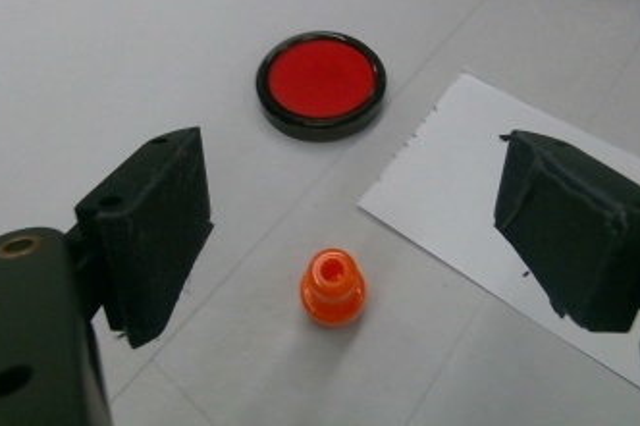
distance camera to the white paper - 0.196 metres.
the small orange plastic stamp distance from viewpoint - 0.142 metres.
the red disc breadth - 0.054 metres.
